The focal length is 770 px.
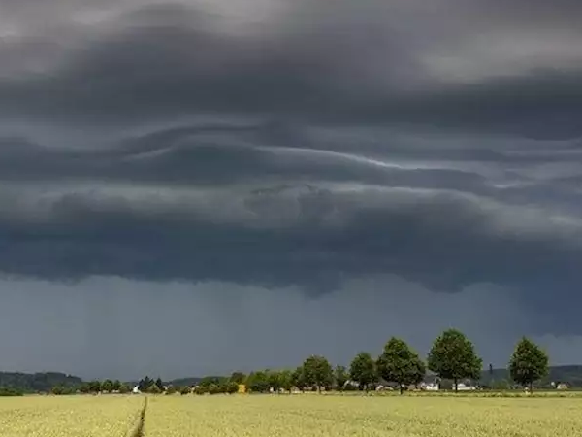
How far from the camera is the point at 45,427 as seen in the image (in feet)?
86.6

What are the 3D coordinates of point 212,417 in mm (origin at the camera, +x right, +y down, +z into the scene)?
(-4127, 10553, 39971)

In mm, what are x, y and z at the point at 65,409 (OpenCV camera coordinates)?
(-16875, 14330, 55251)

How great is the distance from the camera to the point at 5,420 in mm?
32872

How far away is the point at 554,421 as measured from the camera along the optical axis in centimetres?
3152

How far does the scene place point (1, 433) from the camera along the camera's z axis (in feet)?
74.1

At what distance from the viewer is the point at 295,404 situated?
229 feet

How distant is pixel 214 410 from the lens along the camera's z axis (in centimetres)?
5393

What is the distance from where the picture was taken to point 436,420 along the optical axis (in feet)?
107

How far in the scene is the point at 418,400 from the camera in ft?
263

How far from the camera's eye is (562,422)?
30781 mm
